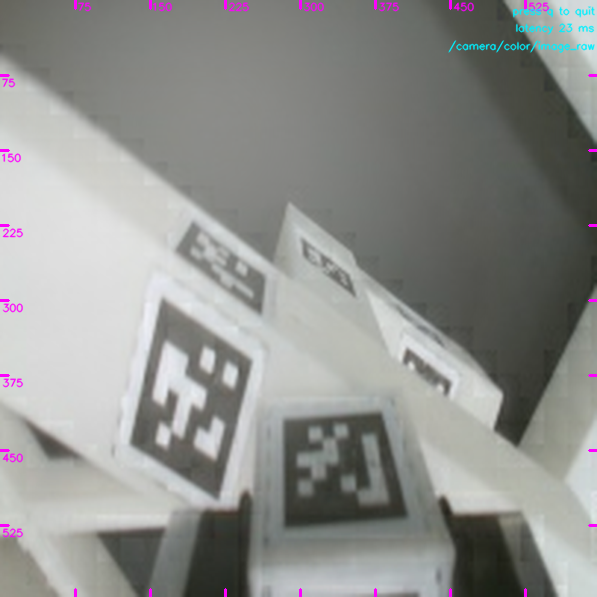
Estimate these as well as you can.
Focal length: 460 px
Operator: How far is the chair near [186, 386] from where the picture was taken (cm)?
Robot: 9.7 centimetres
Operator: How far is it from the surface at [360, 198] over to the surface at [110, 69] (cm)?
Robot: 10.2 centimetres
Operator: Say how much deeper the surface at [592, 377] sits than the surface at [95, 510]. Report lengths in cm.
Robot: 7.8 centimetres
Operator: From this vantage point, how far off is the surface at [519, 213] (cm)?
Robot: 19.6 centimetres
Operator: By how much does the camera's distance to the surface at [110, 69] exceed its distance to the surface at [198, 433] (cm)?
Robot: 8.2 centimetres
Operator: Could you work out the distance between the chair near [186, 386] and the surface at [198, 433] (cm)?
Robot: 0.6 centimetres
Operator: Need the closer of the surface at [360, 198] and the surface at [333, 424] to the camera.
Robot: the surface at [333, 424]
